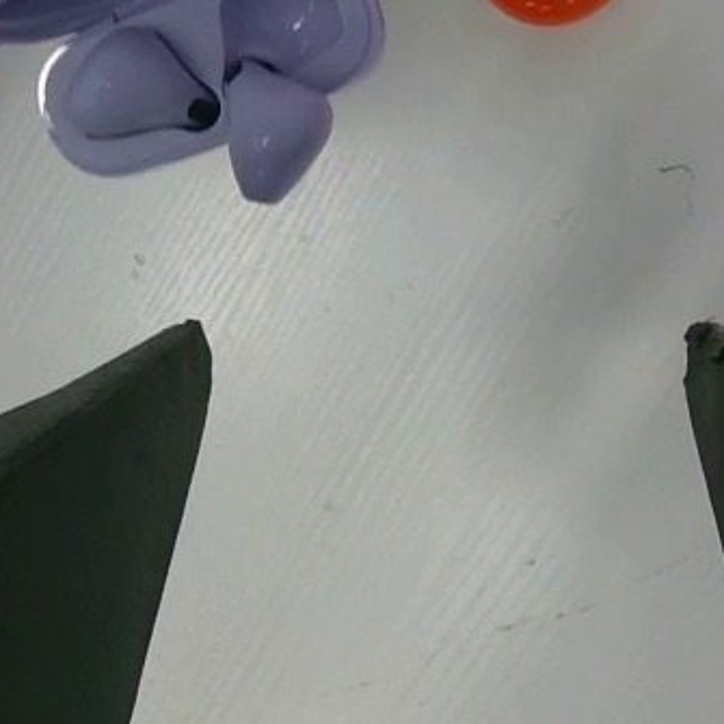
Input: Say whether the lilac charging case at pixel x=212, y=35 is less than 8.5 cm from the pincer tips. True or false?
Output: True
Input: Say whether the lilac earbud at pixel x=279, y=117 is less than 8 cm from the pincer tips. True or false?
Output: True
